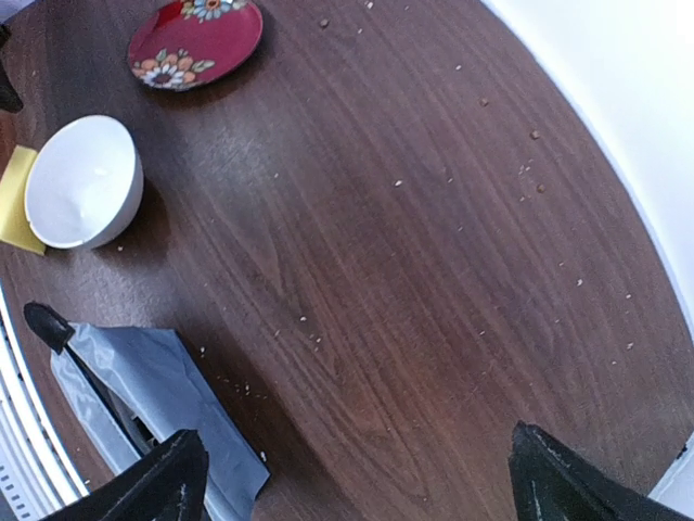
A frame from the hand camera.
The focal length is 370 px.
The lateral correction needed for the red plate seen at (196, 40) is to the left.
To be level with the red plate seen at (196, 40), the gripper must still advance 34 centimeters.
